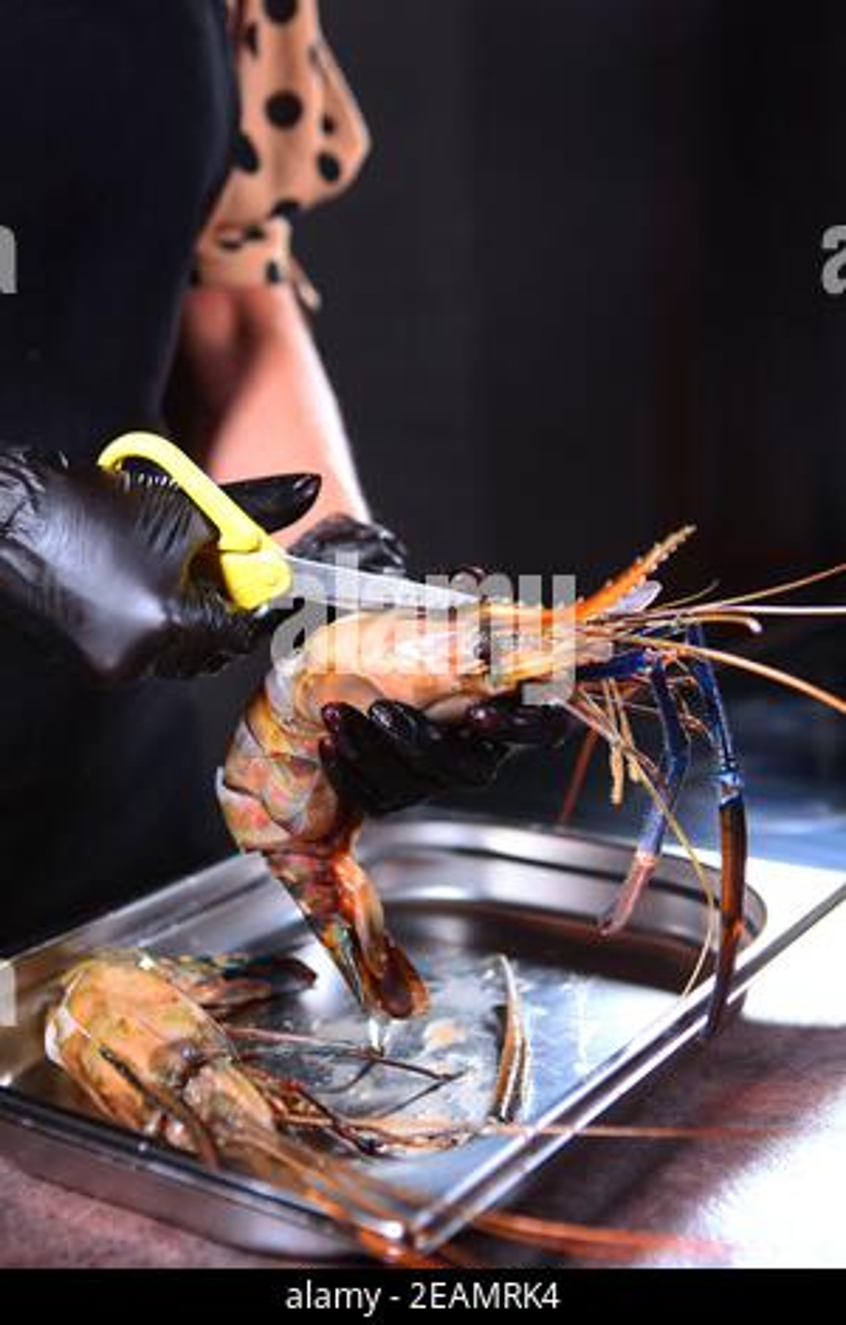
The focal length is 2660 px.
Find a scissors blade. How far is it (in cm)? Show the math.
Pixel: (368, 587)
Endpoints: (294, 579), (477, 601)
Size in the image = √((477 − 294)² + (601 − 579)²) = 184 px
Actual size ≈ 8.5 cm
Distance = focal length × actual size ÷ size in the image = 2660 × 8.5 ÷ 184 = 122.9 cm
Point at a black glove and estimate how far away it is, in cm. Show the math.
Pixel: (401, 731)
Endpoints: (320, 525), (452, 787)
Size in the image = √((452 − 320)² + (787 − 525)²) = 293 px
Actual size ≈ 14.1 cm
Distance = focal length × actual size ÷ size in the image = 2660 × 14.1 ÷ 293 = 128.0 cm
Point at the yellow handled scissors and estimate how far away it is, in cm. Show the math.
Pixel: (263, 553)
Endpoints: (102, 455), (475, 601)
Size in the image = √((475 − 102)² + (601 − 455)²) = 401 px
Actual size ≈ 17.9 cm
Distance = focal length × actual size ÷ size in the image = 2660 × 17.9 ÷ 401 = 118.7 cm
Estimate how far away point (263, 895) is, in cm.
143.1
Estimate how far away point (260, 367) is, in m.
1.69
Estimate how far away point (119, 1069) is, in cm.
118.7
